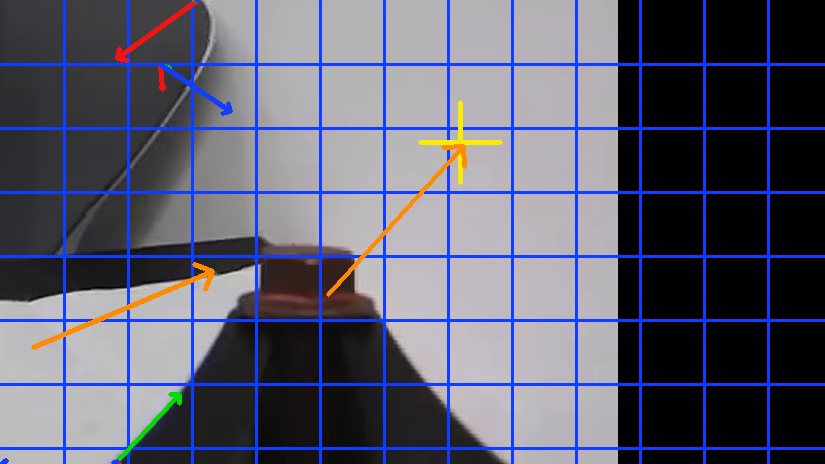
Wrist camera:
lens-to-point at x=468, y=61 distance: 80.5 cm
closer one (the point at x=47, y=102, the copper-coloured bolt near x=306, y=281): The copper-coloured bolt near x=306, y=281
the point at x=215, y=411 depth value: 8.7 cm
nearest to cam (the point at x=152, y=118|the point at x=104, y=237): The point at x=152, y=118
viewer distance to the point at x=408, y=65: 84.6 cm
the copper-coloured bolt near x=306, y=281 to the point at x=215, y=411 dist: 3.0 cm
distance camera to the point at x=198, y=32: 95.8 cm
